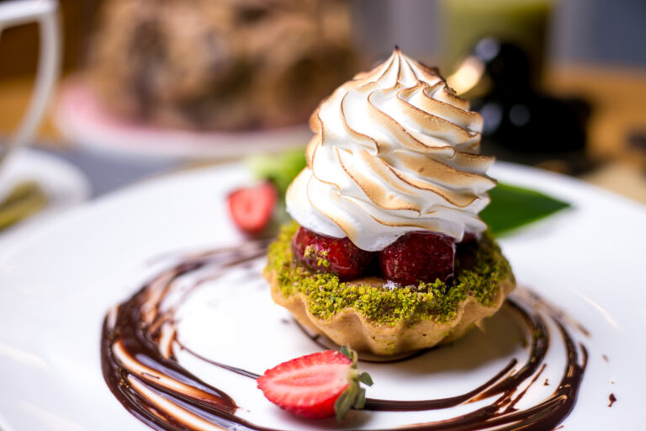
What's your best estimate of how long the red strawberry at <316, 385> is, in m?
It's about 0.033 m long.
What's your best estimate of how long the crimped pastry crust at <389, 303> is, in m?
It's about 0.074 m long.
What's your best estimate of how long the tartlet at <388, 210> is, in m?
It's about 0.097 m long.
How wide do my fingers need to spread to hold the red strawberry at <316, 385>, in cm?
1.9 cm, roughly.
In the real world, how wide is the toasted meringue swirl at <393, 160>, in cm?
It measures about 6.9 cm.
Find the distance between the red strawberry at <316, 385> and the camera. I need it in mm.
Estimated at 293 mm.
